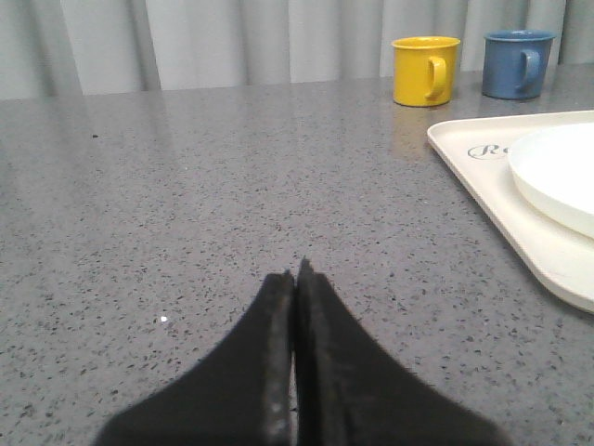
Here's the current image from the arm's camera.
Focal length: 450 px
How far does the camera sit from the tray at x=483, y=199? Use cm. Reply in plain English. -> The camera is 29 centimetres from the tray at x=483, y=199.
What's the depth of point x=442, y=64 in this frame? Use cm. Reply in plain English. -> The depth is 50 centimetres.
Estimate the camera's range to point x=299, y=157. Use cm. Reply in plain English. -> I'd say 42 centimetres.
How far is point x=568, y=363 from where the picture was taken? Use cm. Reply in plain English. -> 19 centimetres from the camera.
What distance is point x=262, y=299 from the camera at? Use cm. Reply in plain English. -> About 10 centimetres.
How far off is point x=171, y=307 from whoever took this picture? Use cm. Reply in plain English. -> It's 24 centimetres away.
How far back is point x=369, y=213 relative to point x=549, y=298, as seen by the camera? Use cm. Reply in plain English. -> 9 centimetres, approximately.
